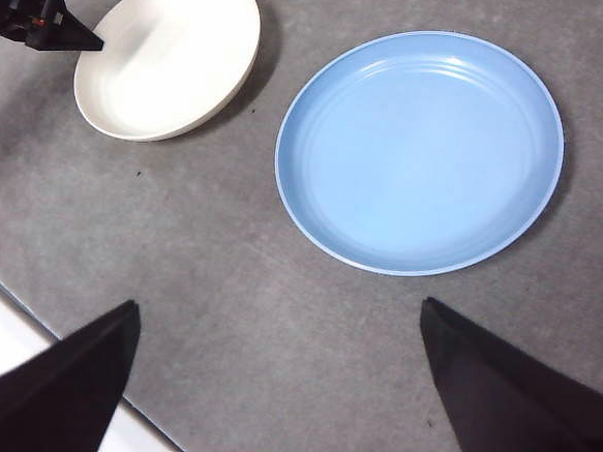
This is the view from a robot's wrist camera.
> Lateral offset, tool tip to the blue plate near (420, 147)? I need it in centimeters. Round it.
right by 11 cm
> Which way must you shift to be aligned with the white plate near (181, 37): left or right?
left
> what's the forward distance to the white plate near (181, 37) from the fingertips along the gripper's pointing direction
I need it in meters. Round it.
0.40 m
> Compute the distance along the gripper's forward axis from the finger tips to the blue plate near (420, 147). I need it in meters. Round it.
0.24 m
